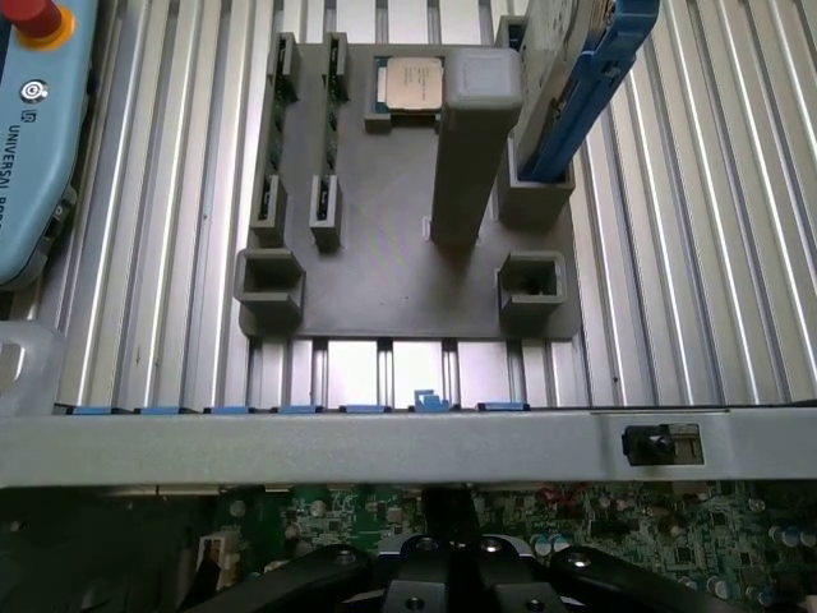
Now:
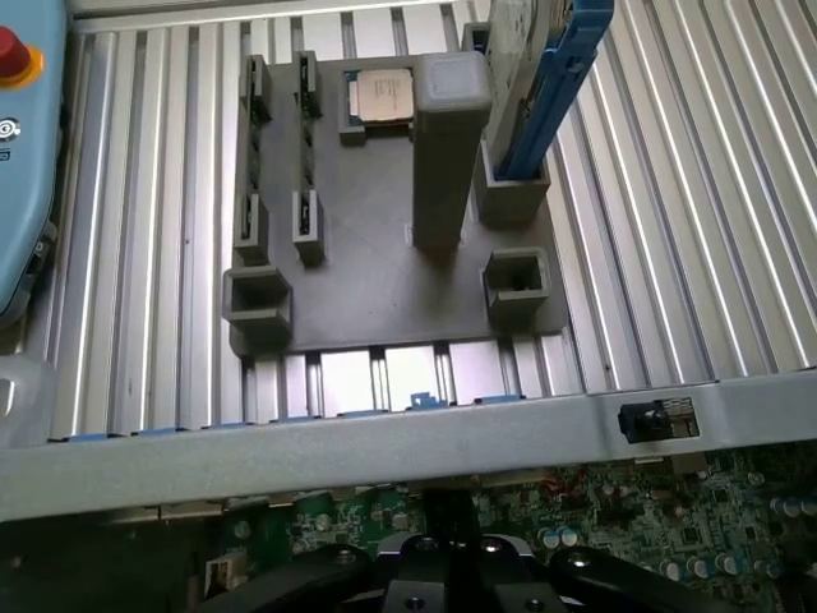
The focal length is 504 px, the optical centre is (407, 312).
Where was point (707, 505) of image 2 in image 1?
[704, 526]
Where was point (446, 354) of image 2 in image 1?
[453, 351]
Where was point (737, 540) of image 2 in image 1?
[730, 565]
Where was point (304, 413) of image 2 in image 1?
[307, 400]
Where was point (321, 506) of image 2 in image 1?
[316, 493]
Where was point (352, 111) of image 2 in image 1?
[380, 98]
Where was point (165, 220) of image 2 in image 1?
[184, 193]
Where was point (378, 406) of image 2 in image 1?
[381, 400]
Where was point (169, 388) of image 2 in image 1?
[176, 362]
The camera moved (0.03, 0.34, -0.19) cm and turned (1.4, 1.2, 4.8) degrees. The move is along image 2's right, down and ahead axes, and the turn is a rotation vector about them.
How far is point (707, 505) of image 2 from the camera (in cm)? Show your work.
Match in image 1: (704, 526)
Lens distortion: small
Corrected for the turn = (704, 526) rotated by (-1.4, -1.2, -4.8) degrees = (710, 513)
Parallax in y = 513 - 505 = 8 px, too small to triangulate
Depth ≈ 25.9 cm
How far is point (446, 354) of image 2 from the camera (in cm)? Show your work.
Match in image 1: (453, 351)
Lens distortion: small
Corrected for the turn = (453, 351) rotated by (-1.4, -1.2, -4.8) degrees = (446, 360)
Parallax in y = 360 - 354 = 6 px, too small to triangulate
Depth ≈ 30.8 cm
